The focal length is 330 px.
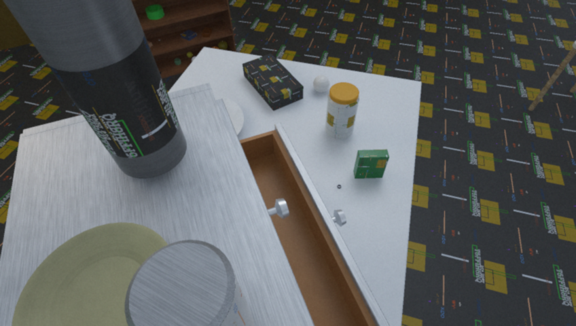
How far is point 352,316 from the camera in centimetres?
45.8

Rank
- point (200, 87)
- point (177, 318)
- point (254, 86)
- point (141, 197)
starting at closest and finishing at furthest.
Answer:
point (177, 318) → point (141, 197) → point (200, 87) → point (254, 86)

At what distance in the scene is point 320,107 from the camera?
39.78 inches

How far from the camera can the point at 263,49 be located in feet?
8.38

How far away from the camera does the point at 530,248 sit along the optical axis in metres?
1.51

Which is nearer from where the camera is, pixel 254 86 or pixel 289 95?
pixel 289 95

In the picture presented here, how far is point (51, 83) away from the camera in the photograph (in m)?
2.35

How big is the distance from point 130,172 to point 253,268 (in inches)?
7.52

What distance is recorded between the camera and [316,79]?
1.02m

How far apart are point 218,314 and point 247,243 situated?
0.16 m

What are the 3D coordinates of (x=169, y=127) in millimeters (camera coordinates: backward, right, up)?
(-375, -135, 40)

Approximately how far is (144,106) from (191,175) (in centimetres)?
10.4

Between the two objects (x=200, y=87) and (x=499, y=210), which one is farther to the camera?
(x=499, y=210)

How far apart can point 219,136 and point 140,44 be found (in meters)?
0.16

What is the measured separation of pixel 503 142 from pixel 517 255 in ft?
2.35

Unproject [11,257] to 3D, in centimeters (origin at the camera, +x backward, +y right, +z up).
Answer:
(-34.2, -28.6, -9.7)

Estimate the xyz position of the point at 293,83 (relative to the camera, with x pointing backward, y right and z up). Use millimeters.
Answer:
(-1005, 18, 241)

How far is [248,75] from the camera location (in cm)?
106.4

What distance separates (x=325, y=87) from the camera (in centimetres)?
102.2

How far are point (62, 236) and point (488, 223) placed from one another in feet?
5.74

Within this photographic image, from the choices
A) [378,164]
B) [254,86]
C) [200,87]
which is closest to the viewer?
[200,87]

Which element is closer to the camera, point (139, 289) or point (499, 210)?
point (139, 289)

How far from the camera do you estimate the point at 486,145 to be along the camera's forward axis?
1.90m
